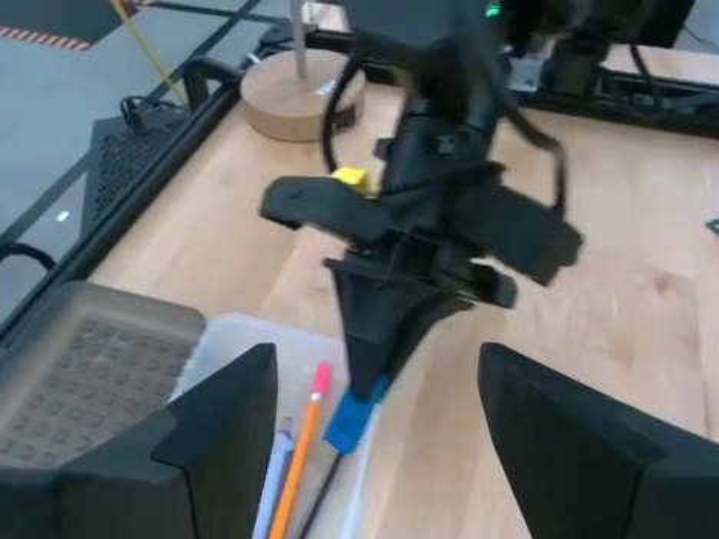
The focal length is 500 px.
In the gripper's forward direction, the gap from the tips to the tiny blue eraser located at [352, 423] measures 13.6 cm.
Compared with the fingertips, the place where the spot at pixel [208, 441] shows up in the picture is lower.
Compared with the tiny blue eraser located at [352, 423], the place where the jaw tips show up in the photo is higher.
